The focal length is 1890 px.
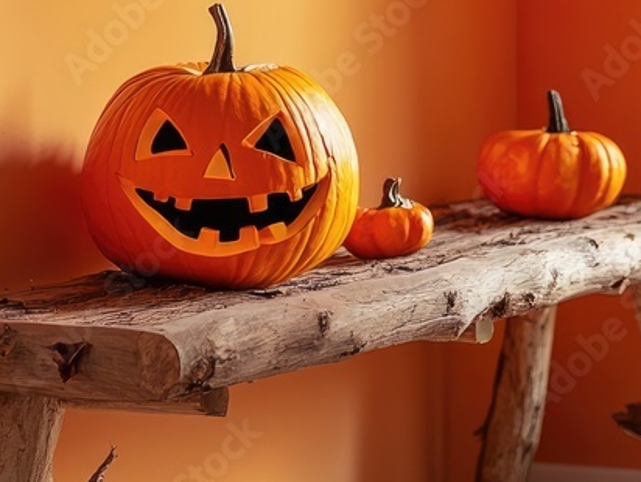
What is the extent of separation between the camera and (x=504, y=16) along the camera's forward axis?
346 centimetres

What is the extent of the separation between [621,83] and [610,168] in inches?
20.9

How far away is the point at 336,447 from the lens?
3.01 metres

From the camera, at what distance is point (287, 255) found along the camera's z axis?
89.0 inches

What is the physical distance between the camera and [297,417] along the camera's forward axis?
290cm

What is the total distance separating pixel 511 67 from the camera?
350cm

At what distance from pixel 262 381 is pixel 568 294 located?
49cm

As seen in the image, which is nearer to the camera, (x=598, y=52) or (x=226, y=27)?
(x=226, y=27)

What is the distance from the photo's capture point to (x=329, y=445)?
118 inches

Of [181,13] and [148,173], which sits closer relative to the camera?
[148,173]

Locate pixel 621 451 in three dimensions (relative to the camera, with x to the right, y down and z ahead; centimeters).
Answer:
(55, 39, 349)

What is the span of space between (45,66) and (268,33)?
490 millimetres

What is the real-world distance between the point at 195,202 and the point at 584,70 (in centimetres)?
143

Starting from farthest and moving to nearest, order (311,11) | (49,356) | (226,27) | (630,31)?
(630,31) → (311,11) → (226,27) → (49,356)

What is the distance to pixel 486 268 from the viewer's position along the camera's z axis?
2.49 meters

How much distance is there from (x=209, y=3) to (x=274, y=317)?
2.32ft

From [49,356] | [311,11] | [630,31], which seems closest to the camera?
[49,356]

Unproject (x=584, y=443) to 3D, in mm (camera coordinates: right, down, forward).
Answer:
(491, 379, 3524)

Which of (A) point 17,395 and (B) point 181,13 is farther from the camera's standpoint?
(B) point 181,13

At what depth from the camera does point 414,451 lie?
10.6 feet

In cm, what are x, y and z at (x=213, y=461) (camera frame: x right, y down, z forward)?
(-15, 31, 272)

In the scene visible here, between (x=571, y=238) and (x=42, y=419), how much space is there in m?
0.95

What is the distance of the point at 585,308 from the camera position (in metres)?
3.48
